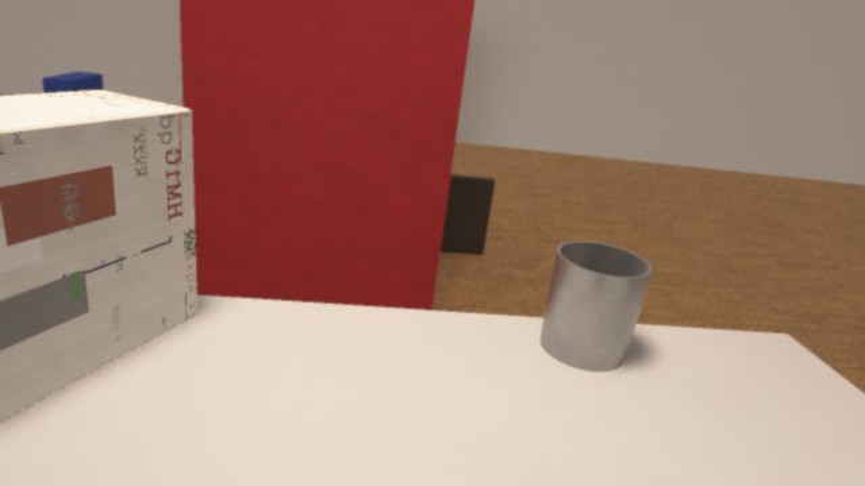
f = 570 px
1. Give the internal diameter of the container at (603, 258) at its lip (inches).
1.5 inches
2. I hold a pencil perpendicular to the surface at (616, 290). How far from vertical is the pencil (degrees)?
90°
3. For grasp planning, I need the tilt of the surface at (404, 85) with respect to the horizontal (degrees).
90°
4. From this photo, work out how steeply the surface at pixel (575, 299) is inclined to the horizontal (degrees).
89°
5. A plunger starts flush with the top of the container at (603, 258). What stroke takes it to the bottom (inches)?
1.7 inches
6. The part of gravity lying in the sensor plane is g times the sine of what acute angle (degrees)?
69°
